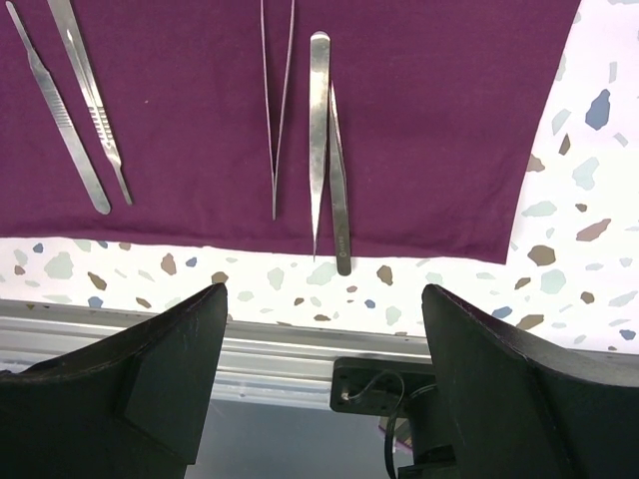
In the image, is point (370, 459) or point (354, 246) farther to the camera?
point (370, 459)

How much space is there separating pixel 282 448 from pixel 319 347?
0.557ft

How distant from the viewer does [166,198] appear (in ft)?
0.857

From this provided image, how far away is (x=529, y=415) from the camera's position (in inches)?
2.81

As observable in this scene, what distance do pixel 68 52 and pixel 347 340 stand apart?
27.7 cm

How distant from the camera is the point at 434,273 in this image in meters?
0.289

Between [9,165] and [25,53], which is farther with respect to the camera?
[9,165]

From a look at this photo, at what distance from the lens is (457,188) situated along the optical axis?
0.801ft

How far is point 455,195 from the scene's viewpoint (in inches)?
9.71

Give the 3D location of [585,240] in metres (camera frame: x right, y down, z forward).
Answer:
(0.175, -0.003, 0.264)

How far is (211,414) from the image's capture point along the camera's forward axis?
1.329ft

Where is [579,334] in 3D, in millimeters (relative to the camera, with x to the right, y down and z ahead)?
(204, 72, 315)

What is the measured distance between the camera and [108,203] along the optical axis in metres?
0.265

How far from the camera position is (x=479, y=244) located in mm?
254

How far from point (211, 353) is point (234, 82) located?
0.155 m

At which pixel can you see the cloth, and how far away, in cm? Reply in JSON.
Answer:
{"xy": [449, 120], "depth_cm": 22.2}

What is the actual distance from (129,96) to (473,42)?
0.630ft
